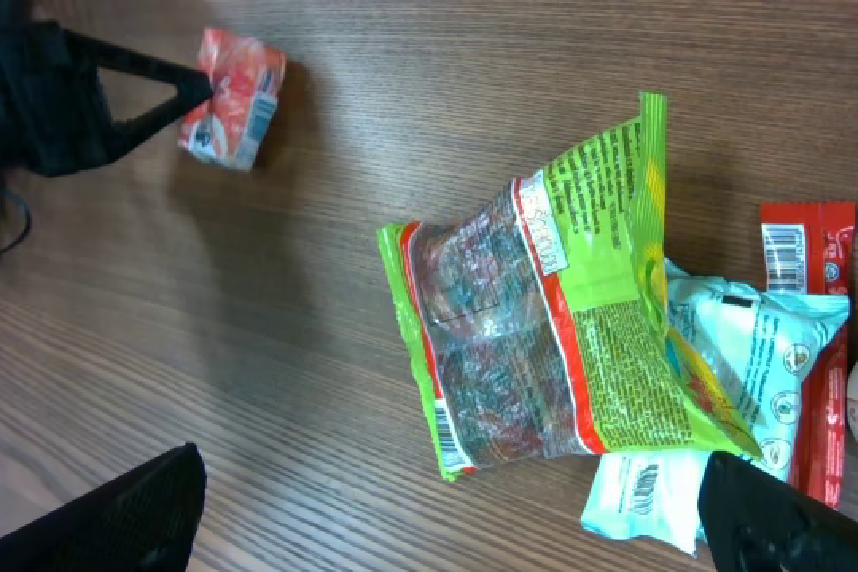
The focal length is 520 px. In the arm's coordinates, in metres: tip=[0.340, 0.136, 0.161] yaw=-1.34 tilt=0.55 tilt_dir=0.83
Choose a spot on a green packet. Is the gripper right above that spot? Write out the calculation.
Green packet: at (557, 372)
Going straight down, the gripper lands at: (555, 374)
Error right in the image ≈ 0.000 m
Error up in the image ≈ 0.002 m
Image right, in the arm's axes = (cos(yaw), sin(yaw)) = (cos(-1.34), sin(-1.34)) = (0.229, -0.973)
Image up, in the arm's axes = (-sin(yaw), cos(yaw)) = (0.973, 0.229)
Move = error right × image right + error up × image up = 0.000 × (0.229, -0.973) + 0.002 × (0.973, 0.229) = (0.002, 0.000) m
Target = tip + move = (0.340, 0.136) + (0.002, 0.000) = (0.342, 0.136) m
Length of the move = √(0.002² + 0.000²) = 0.002 m
Lined up (within 0.02 m)? 0.002 < 0.02, so yes
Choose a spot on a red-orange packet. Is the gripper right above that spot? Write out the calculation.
Red-orange packet: at (225, 126)
Going straight down, the gripper lands at: (555, 374)
Error right in the image ≈ -0.196 m
Error up in the image ≈ 0.132 m
Image right, in the arm's axes = (cos(yaw), sin(yaw)) = (cos(-1.34), sin(-1.34)) = (0.229, -0.973)
Image up, in the arm's axes = (-sin(yaw), cos(yaw)) = (0.973, 0.229)
Move = error right × image right + error up × image up = -0.196 × (0.229, -0.973) + 0.132 × (0.973, 0.229) = (0.084, 0.221) m
Target = tip + move = (0.340, 0.136) + (0.084, 0.221) = (0.424, 0.357) m
Length of the move = √(0.084² + 0.221²) = 0.236 m
Lined up (within 0.02 m)? 0.236 ≥ 0.02, so no
